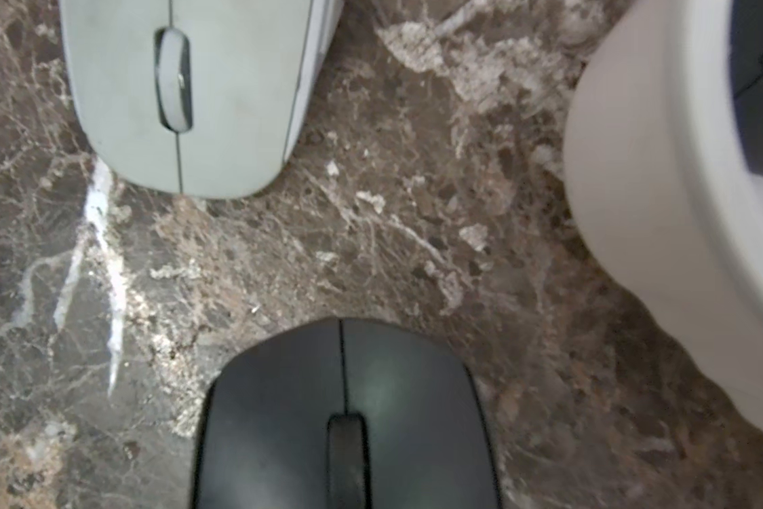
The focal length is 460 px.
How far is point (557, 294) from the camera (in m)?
0.129
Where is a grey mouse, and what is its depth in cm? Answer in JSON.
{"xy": [200, 34], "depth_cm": 9.6}
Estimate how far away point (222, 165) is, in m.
0.109
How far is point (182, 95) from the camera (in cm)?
10.1
